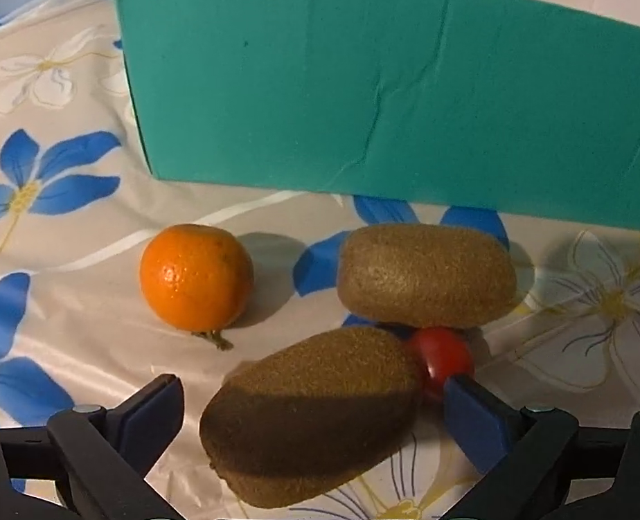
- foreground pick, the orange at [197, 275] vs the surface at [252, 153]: orange at [197, 275]
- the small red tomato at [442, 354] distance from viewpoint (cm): 17.1
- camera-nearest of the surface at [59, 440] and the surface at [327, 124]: surface at [59, 440]
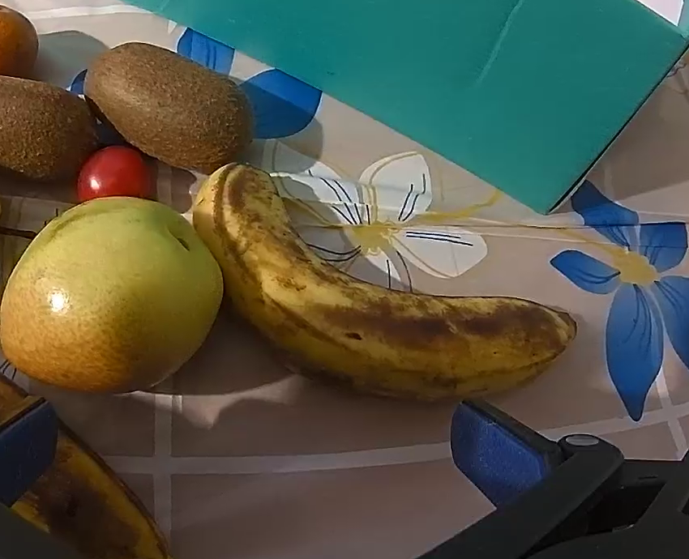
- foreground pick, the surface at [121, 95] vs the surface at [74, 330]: surface at [74, 330]
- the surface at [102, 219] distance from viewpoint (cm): 15.4
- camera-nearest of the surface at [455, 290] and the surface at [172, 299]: surface at [172, 299]
